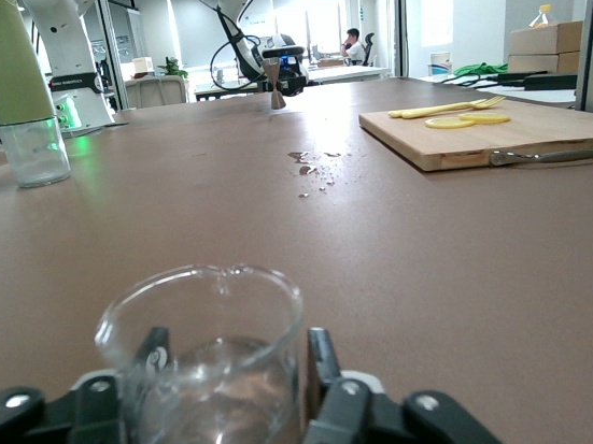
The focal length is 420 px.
Left of the end effector or right of it, where's the wooden cutting board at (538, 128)? Measured against the claw, the wooden cutting board lies right.
As the gripper's camera sees it, which way, up or down, to aim at the wooden cutting board? Pointing the TCP at the wooden cutting board means moving it in the image up.
tcp to the wooden cutting board along the approach axis, how far
[millimetres] The fingertips would come level with the wooden cutting board after a forward move of 288 mm.
